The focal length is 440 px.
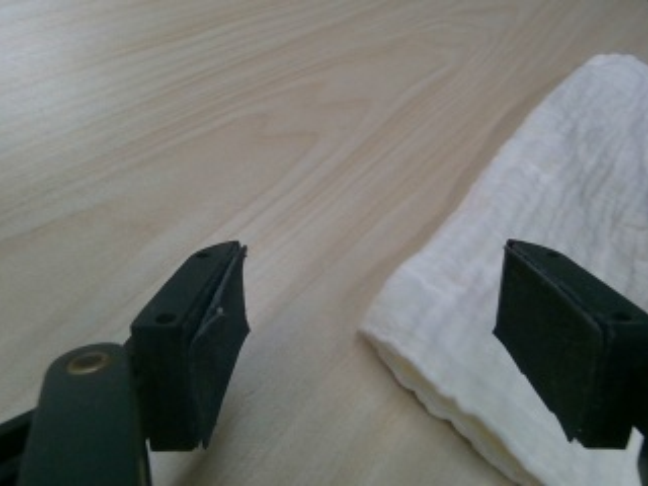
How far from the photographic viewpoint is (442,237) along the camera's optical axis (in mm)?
174

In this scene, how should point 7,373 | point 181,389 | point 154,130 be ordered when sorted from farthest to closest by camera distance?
point 154,130 > point 7,373 > point 181,389

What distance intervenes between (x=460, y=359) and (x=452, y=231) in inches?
2.13

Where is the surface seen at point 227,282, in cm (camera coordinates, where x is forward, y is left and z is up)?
(8.6, 1.9, -0.8)

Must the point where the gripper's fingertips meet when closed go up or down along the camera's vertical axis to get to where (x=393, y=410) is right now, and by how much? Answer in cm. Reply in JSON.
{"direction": "down", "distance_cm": 4.4}

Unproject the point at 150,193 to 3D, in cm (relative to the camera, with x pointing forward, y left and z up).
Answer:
(15.6, 6.1, 1.8)

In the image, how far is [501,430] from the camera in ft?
0.445

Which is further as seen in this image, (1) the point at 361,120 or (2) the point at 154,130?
(1) the point at 361,120

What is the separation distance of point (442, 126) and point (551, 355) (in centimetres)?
16.1

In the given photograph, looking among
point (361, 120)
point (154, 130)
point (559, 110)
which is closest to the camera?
point (154, 130)

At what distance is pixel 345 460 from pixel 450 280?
74 mm

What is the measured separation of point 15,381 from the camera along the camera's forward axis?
0.115 meters

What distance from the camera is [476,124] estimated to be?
229mm

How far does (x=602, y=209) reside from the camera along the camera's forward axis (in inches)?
8.38

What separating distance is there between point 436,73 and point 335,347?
0.176 m

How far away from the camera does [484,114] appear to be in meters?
0.236

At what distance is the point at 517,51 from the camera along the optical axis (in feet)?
0.946

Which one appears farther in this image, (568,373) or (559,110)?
(559,110)

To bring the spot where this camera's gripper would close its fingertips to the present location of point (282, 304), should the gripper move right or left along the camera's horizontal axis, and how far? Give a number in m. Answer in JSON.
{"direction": "left", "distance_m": 0.025}

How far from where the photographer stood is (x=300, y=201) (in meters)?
0.171

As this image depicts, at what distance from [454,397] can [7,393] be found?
12.5 cm

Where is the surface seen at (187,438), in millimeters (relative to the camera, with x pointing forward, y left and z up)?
(70, 22, -31)

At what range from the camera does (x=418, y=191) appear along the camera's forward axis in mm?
189

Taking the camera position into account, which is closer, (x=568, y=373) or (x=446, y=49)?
(x=568, y=373)

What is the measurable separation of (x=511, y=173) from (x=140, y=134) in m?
0.163

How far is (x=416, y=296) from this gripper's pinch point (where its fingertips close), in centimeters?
4.8

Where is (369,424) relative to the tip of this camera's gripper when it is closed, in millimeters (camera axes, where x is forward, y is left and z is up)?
(18, -2, -47)
